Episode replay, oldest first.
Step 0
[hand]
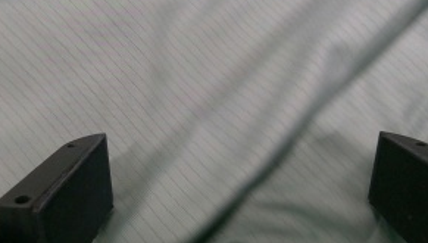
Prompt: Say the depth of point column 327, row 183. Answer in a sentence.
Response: The range from the camera to point column 327, row 183 is 100 mm.

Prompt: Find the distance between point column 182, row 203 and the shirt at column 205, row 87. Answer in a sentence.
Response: The straight-line distance between point column 182, row 203 and the shirt at column 205, row 87 is 51 mm.

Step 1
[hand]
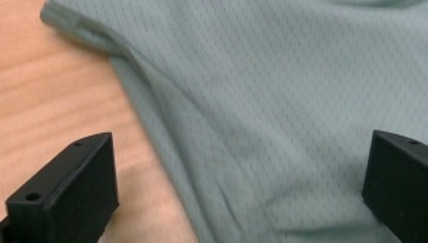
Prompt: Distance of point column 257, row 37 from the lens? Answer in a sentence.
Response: Seen from the camera, point column 257, row 37 lies at a depth of 128 mm.

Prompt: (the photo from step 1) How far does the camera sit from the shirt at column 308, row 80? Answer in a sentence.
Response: Judging by eye, the shirt at column 308, row 80 is 124 mm from the camera.

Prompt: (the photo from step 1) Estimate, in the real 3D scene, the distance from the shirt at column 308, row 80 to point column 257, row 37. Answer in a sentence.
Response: Measured point to point, the shirt at column 308, row 80 and point column 257, row 37 are 26 mm apart.

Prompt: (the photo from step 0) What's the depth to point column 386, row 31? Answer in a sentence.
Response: Judging by eye, point column 386, row 31 is 140 mm from the camera.

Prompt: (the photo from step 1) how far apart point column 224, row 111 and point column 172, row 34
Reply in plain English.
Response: Straight-line distance, point column 224, row 111 to point column 172, row 34: 41 mm.

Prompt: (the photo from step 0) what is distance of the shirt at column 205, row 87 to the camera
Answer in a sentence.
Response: The depth of the shirt at column 205, row 87 is 128 mm.

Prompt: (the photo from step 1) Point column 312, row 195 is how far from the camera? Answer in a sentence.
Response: Point column 312, row 195 has a depth from the camera of 104 mm.

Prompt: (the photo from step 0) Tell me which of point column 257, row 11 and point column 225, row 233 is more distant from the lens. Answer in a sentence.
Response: When point column 257, row 11 and point column 225, row 233 are compared by camera distance, the farther is point column 257, row 11.

